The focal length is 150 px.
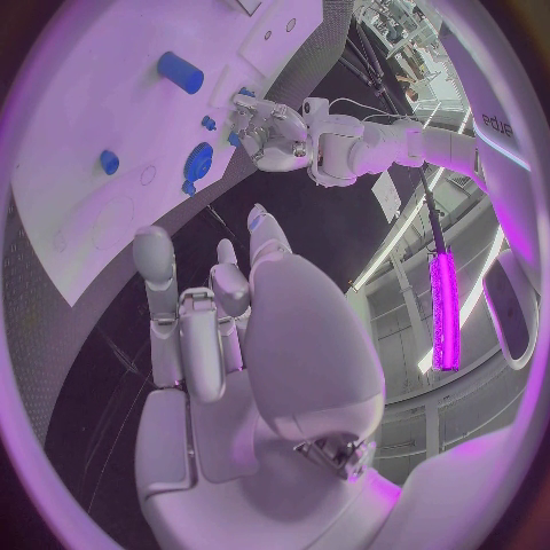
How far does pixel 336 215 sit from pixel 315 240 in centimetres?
21.7

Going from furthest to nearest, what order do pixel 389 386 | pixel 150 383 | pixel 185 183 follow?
pixel 389 386 → pixel 150 383 → pixel 185 183

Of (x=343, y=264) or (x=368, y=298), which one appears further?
(x=368, y=298)

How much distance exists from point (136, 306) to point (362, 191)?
1510 mm

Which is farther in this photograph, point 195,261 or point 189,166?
point 195,261

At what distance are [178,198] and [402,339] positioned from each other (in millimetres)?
3432

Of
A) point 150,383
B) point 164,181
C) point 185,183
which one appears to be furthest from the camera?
point 150,383

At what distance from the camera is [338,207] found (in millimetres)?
1039

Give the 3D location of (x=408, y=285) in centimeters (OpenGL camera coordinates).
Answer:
(229.5, -14.4, -195.3)

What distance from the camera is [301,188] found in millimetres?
1001

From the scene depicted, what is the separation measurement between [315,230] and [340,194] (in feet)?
0.96

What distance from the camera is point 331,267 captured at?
1.19 meters

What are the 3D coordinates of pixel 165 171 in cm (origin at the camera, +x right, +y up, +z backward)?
(-14.6, 11.6, -16.7)

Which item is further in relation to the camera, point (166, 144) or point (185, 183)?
point (185, 183)

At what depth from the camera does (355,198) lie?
100.4cm

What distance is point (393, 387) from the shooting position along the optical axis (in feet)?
6.38

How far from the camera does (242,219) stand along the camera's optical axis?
1.06m

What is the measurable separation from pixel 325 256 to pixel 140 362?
1.29 m

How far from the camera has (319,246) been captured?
1.14 meters

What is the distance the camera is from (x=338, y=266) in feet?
3.90

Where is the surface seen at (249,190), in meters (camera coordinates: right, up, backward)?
(-0.147, 0.470, -1.007)

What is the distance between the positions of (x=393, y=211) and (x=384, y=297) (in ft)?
7.89

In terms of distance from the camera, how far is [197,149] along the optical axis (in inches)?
7.71
